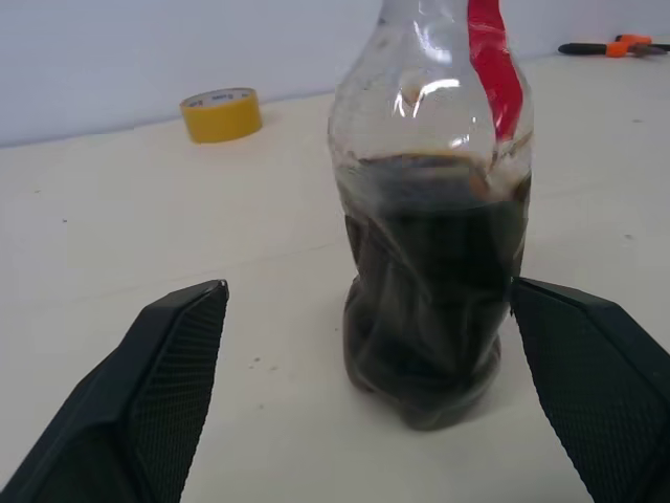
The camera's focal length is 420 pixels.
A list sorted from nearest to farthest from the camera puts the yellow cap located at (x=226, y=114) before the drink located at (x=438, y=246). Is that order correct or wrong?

Wrong

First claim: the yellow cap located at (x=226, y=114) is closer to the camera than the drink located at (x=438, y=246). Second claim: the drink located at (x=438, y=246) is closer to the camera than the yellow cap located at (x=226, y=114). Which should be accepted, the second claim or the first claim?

The second claim

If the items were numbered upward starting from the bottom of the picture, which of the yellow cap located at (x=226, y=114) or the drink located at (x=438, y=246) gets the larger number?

The yellow cap

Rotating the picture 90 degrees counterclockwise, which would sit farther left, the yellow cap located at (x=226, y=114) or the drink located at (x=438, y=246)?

The yellow cap

